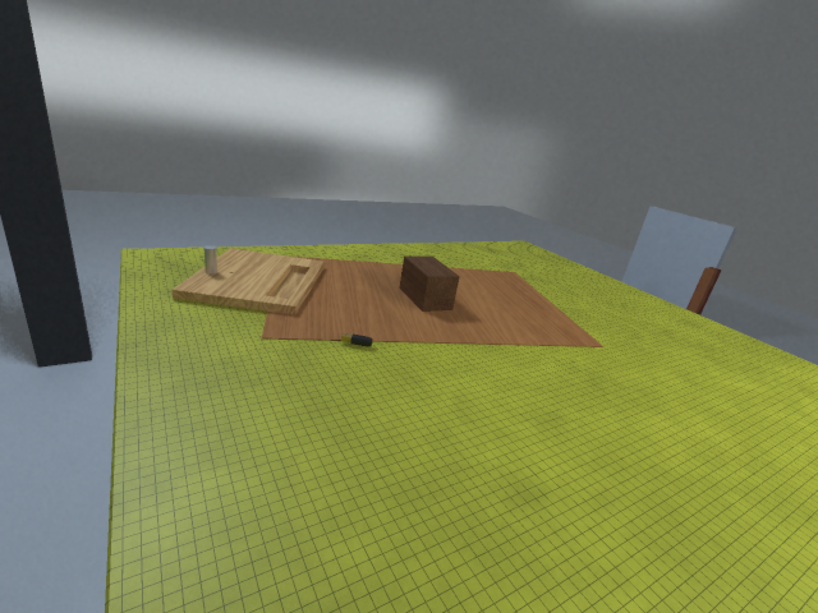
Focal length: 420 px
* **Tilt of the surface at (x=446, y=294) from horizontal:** 90 deg
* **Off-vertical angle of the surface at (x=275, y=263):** 90 deg
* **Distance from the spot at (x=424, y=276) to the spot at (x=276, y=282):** 209 mm
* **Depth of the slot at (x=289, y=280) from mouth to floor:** 11 mm
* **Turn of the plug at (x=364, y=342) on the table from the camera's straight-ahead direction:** 88 deg
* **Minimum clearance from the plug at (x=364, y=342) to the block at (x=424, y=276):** 128 mm
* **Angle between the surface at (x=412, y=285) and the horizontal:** 90 deg
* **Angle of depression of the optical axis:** 24 deg
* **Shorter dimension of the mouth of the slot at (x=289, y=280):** 30 mm
